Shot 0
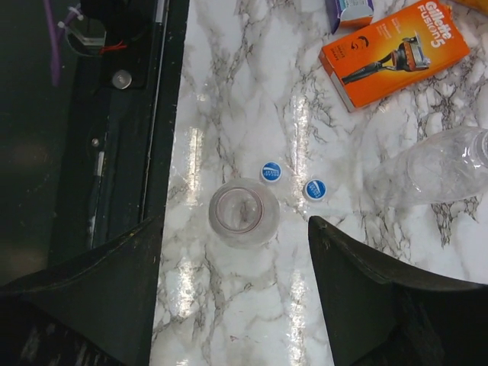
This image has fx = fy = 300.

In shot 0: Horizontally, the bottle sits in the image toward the right.
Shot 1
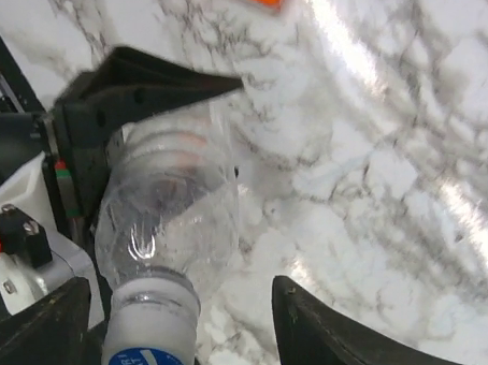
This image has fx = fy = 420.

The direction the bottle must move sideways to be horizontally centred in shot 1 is right.
